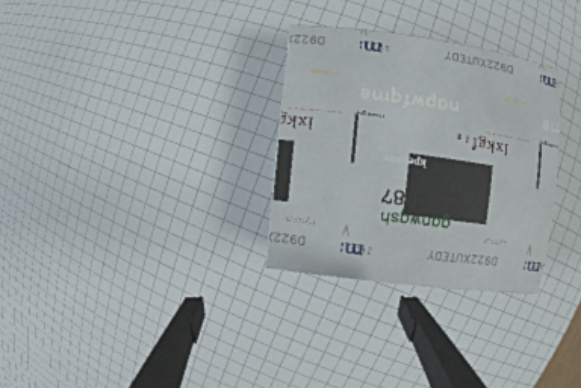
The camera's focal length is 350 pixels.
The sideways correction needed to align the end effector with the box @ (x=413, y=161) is 6.5 centimetres to the right.
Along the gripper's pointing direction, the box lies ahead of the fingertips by 4.3 centimetres.
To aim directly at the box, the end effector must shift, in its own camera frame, up.
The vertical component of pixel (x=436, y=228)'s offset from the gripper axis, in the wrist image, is 3.0 centimetres up.
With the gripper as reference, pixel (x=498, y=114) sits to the right.
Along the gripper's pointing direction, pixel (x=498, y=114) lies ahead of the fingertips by 4.3 centimetres.
